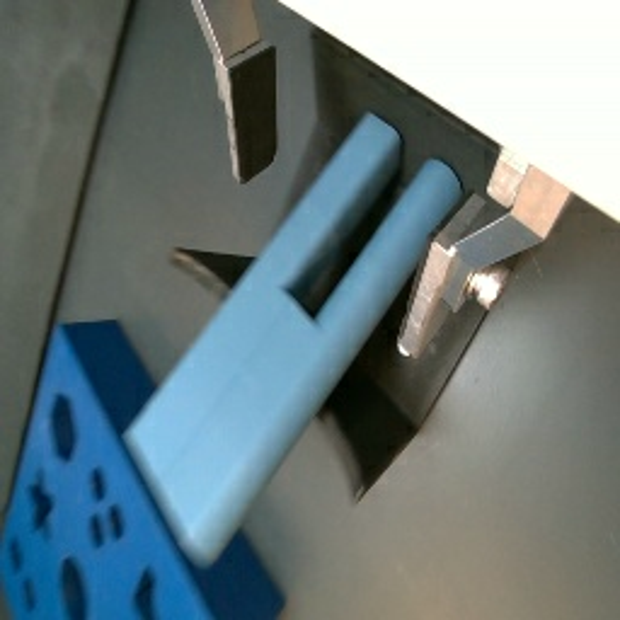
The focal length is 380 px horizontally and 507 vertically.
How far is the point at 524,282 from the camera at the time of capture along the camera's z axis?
170mm

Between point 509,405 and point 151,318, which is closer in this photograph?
point 509,405

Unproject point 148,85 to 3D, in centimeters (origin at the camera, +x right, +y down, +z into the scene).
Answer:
(-12.6, -13.9, 30.8)

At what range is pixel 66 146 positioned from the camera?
33.7cm

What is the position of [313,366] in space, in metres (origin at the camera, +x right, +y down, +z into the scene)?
(0.004, 0.016, 0.145)

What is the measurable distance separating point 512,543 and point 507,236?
132 mm

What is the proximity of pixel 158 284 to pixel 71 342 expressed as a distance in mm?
74

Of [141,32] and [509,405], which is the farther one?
[141,32]

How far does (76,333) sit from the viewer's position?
30.2cm

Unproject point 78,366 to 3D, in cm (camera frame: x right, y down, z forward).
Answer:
(-16.8, 3.1, 28.2)

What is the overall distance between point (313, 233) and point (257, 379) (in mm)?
52

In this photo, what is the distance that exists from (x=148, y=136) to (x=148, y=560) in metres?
0.239

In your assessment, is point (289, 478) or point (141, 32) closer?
point (289, 478)

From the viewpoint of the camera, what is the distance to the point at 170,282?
29.9cm

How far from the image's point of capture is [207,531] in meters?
0.134

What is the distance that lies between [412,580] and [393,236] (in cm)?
14.0

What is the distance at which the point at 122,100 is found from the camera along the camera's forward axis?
12.86 inches

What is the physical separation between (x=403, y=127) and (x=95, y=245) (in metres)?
0.303

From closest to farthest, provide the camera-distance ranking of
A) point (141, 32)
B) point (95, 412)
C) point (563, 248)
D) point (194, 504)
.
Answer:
point (194, 504) → point (563, 248) → point (95, 412) → point (141, 32)

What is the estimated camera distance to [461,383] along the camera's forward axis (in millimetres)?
186

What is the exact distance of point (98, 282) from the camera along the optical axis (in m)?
0.353

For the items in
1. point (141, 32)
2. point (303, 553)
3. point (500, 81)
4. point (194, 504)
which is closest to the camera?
point (500, 81)

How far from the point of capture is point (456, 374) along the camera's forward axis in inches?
7.34
